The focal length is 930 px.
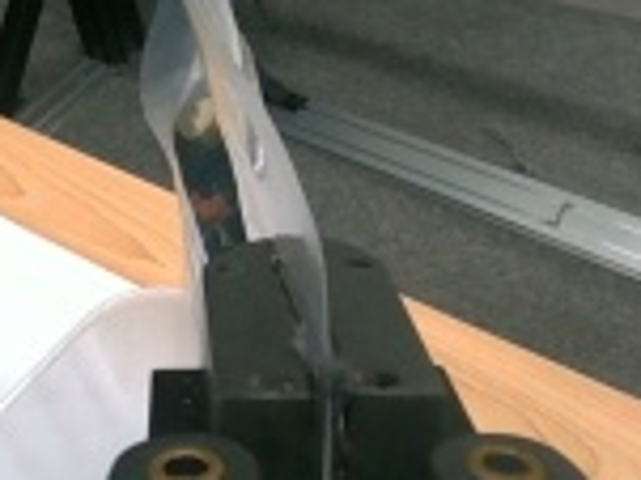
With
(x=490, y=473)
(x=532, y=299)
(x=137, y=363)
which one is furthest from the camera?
(x=532, y=299)

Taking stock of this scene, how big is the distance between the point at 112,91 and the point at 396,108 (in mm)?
479

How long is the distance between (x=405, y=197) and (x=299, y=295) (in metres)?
1.21

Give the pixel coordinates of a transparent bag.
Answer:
(210, 121)

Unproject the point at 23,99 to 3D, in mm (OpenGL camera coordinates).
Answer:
(-508, 240, -1533)

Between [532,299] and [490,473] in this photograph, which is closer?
[490,473]

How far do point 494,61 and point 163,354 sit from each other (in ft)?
4.12

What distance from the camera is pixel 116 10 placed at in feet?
4.99

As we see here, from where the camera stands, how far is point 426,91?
1443mm

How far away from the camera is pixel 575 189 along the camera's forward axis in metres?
1.28

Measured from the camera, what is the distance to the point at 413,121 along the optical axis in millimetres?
1400

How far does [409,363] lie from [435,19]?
1522 millimetres

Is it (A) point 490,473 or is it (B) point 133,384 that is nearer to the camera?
(A) point 490,473

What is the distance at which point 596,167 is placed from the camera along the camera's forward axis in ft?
4.28

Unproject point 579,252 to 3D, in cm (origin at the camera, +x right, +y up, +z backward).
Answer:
(32.3, -1.7, -121.7)

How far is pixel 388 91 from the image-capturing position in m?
1.45

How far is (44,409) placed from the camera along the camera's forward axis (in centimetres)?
26.7

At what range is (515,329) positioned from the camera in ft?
3.78
